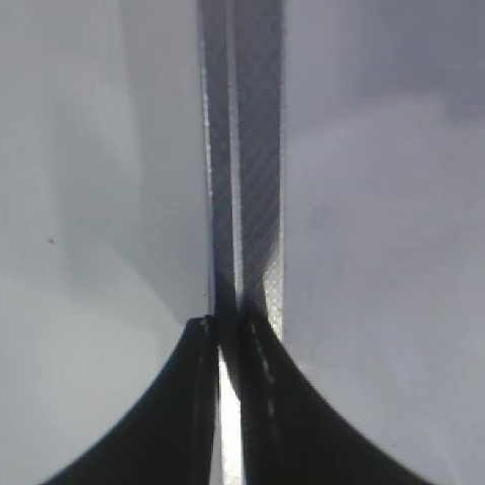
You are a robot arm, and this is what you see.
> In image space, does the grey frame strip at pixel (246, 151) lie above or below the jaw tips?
above
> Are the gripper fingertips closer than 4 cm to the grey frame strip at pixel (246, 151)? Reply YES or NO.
NO
